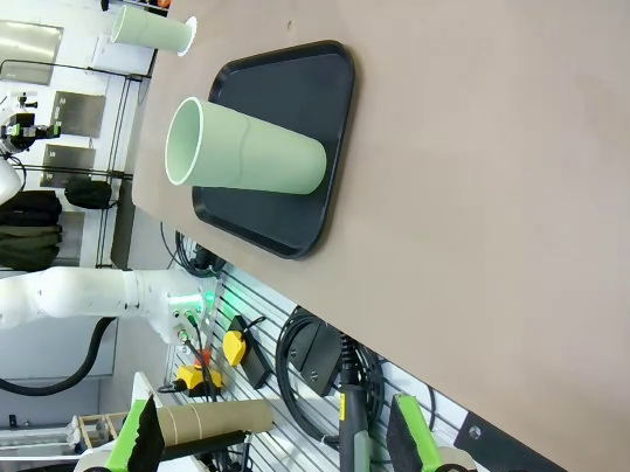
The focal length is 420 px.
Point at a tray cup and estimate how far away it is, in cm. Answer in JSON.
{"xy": [244, 147], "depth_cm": 38.4}
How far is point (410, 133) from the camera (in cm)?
35.9
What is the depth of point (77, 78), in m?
3.52
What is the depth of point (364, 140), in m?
0.41
